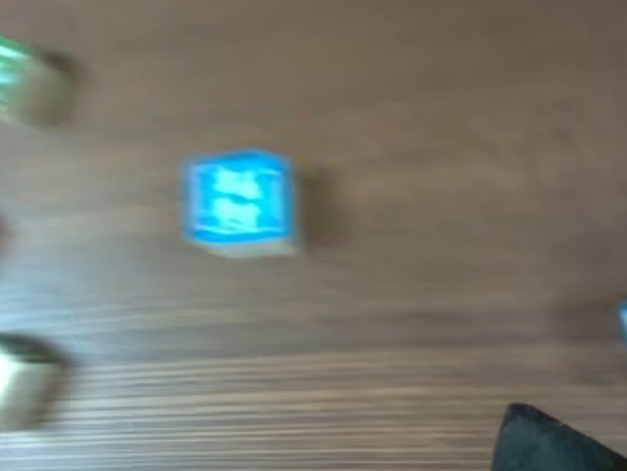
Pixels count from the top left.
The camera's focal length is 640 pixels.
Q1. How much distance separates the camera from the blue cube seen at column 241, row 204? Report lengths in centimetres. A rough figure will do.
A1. 22 centimetres

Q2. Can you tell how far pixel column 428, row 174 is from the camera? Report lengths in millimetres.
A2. 247 millimetres

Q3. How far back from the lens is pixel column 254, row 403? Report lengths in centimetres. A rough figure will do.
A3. 24 centimetres

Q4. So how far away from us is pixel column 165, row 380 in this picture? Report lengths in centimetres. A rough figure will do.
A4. 24 centimetres

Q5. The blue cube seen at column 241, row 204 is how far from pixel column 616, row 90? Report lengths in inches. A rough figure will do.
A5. 5 inches

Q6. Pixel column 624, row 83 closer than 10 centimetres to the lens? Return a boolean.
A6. false

